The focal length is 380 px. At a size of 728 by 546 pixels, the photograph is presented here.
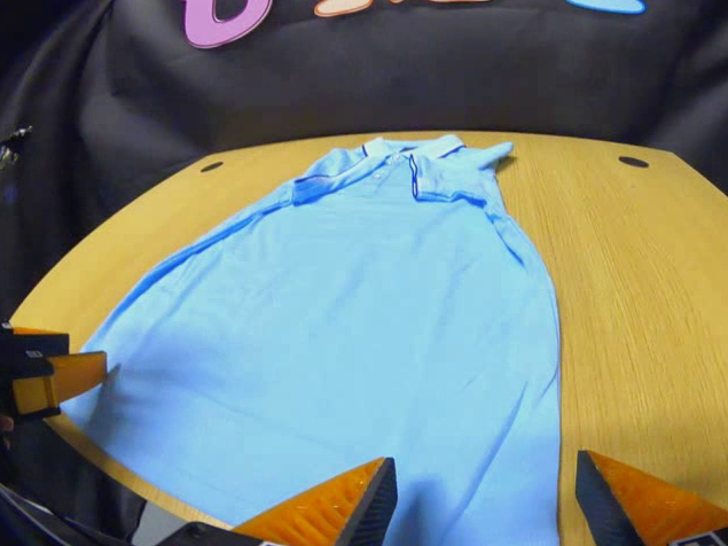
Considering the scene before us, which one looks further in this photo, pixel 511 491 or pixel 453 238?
pixel 453 238

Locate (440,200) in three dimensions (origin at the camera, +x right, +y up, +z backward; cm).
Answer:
(8.1, 9.2, -39.4)

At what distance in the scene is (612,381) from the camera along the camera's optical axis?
166mm

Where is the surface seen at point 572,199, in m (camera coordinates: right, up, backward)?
(0.233, 0.104, -0.367)

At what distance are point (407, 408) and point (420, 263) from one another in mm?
148

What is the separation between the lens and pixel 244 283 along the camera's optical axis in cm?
32.0

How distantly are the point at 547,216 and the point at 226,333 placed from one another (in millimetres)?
324

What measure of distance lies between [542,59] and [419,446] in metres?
0.729

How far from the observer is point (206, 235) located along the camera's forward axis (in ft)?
1.332

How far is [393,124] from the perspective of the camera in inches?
27.52

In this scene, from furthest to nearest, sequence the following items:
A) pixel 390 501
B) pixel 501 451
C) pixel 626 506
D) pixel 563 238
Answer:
pixel 563 238 → pixel 501 451 → pixel 390 501 → pixel 626 506

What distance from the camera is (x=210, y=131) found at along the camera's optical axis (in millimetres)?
758

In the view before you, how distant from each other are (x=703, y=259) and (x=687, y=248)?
0.078 ft

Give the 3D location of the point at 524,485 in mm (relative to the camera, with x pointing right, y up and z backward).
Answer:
(68, -114, -132)

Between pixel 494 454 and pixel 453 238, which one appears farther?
pixel 453 238

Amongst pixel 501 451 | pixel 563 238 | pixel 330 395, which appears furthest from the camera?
pixel 563 238

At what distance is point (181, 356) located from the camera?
0.837ft

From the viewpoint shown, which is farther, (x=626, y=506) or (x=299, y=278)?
(x=299, y=278)

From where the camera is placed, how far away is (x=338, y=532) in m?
0.083

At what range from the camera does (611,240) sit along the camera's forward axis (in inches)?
11.24

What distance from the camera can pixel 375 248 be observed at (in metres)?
0.330

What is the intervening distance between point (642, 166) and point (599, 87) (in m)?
0.237

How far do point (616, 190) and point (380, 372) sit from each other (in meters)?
0.396
